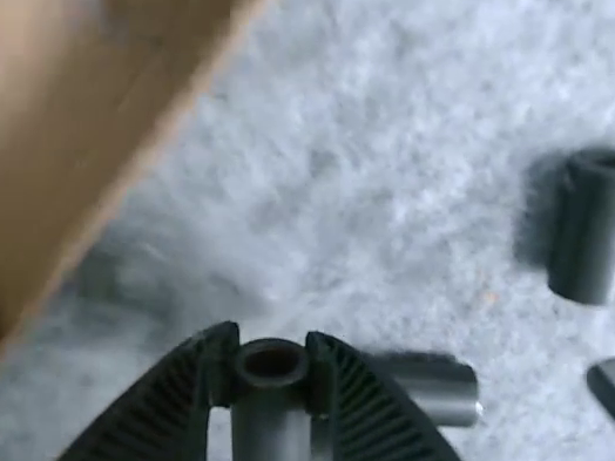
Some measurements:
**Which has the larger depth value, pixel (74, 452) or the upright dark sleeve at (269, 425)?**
From the camera's viewpoint, the farther of pixel (74, 452) and the upright dark sleeve at (269, 425) is the upright dark sleeve at (269, 425).

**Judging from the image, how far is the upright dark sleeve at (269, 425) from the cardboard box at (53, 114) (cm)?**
A straight line from the upright dark sleeve at (269, 425) to the cardboard box at (53, 114) would be 8.0 cm long.

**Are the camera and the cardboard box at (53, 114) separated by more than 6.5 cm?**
Yes.

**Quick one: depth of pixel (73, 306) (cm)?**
The camera sees pixel (73, 306) at a depth of 13.6 cm.

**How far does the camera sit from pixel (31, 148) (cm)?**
Along the camera's viewing axis, pixel (31, 148) is 11.6 cm out.

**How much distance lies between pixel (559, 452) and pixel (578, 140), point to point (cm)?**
The actual distance between pixel (559, 452) and pixel (578, 140) is close to 10.4 cm.

